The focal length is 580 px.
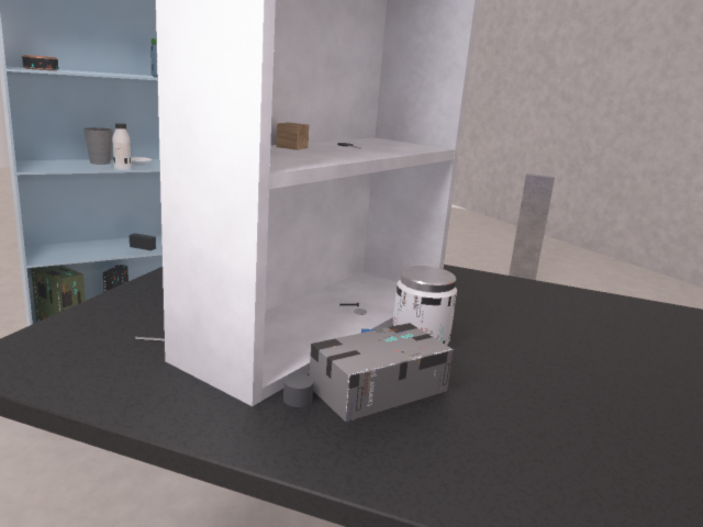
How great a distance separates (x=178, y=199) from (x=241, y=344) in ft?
0.61

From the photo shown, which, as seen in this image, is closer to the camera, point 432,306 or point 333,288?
point 432,306

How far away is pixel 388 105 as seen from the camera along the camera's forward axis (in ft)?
3.36

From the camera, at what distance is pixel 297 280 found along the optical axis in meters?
0.97

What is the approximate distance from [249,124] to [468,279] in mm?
712

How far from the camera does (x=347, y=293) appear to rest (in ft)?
3.33

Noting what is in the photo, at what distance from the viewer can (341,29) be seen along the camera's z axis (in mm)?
901

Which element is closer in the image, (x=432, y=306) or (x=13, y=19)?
(x=432, y=306)

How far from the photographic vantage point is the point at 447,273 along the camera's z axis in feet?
2.86

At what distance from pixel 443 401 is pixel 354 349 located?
13.3 centimetres

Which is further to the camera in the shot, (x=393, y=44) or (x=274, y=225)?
(x=393, y=44)

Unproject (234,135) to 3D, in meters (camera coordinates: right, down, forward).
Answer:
(-0.123, -0.135, 0.608)

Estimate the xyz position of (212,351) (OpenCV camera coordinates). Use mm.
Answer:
(-170, 108, 709)

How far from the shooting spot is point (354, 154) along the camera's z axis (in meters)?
0.81

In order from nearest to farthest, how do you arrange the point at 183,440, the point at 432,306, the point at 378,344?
the point at 183,440
the point at 378,344
the point at 432,306

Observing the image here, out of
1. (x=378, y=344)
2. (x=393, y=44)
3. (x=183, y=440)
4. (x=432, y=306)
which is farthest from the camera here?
(x=393, y=44)

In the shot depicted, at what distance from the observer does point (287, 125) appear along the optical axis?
0.81m

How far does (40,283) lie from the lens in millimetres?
1745

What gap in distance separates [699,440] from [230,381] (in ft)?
1.86

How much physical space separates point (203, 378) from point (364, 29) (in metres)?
0.61

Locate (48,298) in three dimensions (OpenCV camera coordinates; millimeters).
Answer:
(-908, 104, 1736)

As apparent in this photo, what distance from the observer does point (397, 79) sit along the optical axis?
1.00m

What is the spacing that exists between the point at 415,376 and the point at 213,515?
3.341ft
